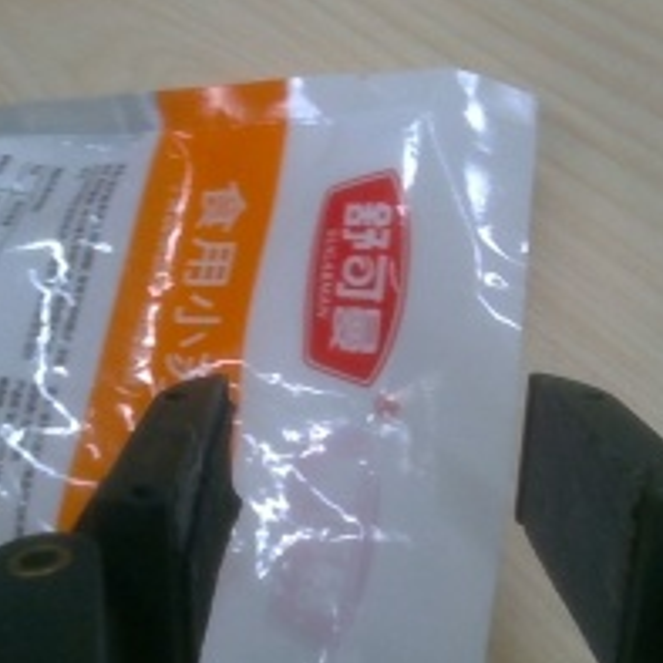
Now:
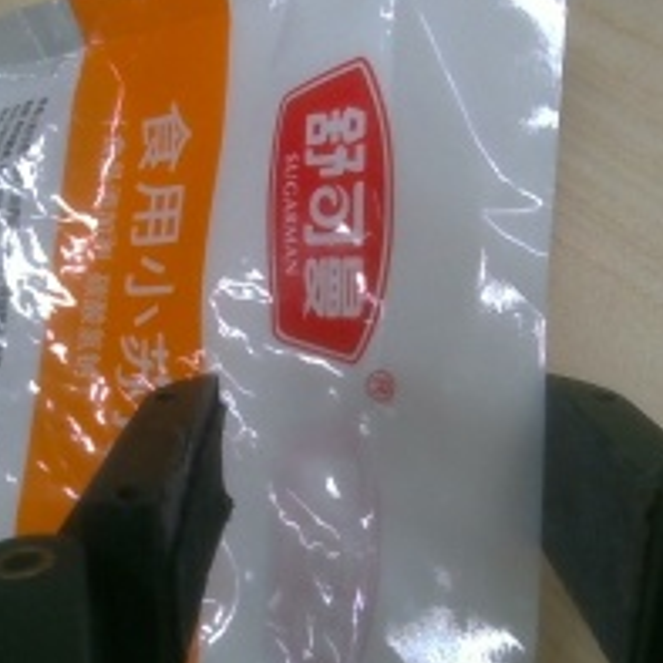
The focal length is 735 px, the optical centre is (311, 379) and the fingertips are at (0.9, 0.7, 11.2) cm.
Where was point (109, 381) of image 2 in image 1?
[157, 386]
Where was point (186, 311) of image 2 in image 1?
[231, 338]
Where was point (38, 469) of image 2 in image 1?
[89, 451]
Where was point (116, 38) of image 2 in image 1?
[188, 128]
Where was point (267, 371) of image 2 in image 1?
[295, 386]
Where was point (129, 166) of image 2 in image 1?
[188, 224]
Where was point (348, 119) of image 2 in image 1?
[378, 210]
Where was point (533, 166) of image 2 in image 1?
[511, 257]
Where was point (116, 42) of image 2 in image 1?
[188, 130]
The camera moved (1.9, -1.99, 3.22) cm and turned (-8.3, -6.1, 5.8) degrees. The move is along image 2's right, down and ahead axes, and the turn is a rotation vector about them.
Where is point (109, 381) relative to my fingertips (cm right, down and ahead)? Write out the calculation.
In image 1: (157, 386)
Lens distortion: small
Without the rotation = (157, 386) rotated by (8.3, 6.1, -5.8) degrees = (232, 291)
Shift in x = 232 - 109 = 123 px
Pixels from centre = 232 - 311 = -79 px
Depth = (focal length * move right - pixels from centre * move ahead) / shift = (735 * 1.9 - (-79) * 3.22) / 123 = (1396.5 - (-254.38)) / 123 = 1650.88 / 123 = 13.4 cm
Right of the camera = (x - centre x) * depth / focal length = (109 - 311) * 13.4 / 735 = -3.7 cm
Down from the camera = (y - centre y) * depth / focal length = (381 - 379) * 13.4 / 735 = 0.0 cm
From the fingertips = (right, down, depth) - fingertips = (-3.7, 0.0, 13.4) - (0.9, 0.7, 11.2) = (-4.6, -0.7, 2.2) cm
Is that point where the fingertips would close? no
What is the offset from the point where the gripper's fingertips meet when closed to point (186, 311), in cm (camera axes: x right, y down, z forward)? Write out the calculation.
In image 1: (231, 338)
Lens distortion: small
Without the rotation = (231, 338) rotated by (8.3, 6.1, -5.8) degrees = (300, 235)
Shift in x = 300 - 186 = 114 px
Pixels from centre = 300 - 311 = -11 px
Depth = (focal length * move right - pixels from centre * move ahead) / shift = (735 * 1.9 - (-11) * 3.22) / 114 = (1396.5 - (-35.42)) / 114 = 1431.92 / 114 = 12.6 cm
Right of the camera = (x - centre x) * depth / focal length = (186 - 311) * 12.6 / 735 = -2.1 cm
Down from the camera = (y - centre y) * depth / focal length = (311 - 379) * 12.6 / 735 = -1.2 cm
From the fingertips = (right, down, depth) - fingertips = (-2.1, -1.2, 12.6) - (0.9, 0.7, 11.2) = (-3.0, -1.9, 1.4) cm
Is that point where the fingertips would close? no
